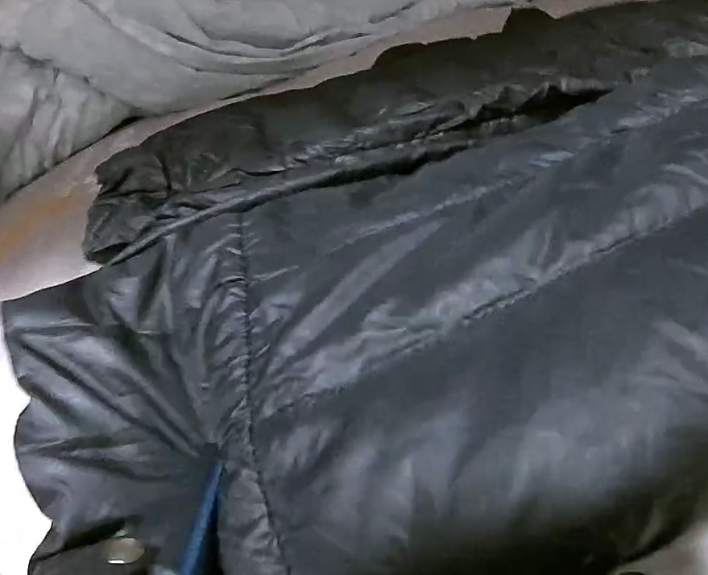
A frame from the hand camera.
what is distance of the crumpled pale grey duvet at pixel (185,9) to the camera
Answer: Close to 47.8 cm.
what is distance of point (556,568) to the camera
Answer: Close to 6.6 cm.
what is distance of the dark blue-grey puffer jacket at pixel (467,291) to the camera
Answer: Close to 10.9 cm.
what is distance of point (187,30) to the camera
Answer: Close to 48.4 cm.
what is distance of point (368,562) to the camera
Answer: Close to 7.5 cm.
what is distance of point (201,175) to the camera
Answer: Close to 21.5 cm.
